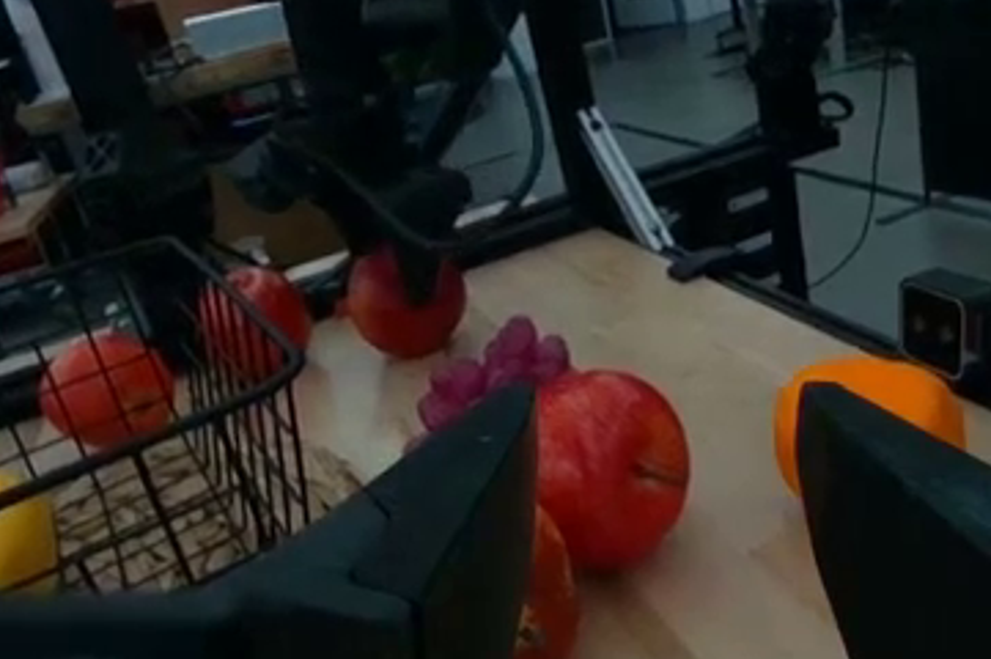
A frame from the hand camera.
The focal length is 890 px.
How far away from the fingertips is the fruit @ [616, 462]?
25.5 cm
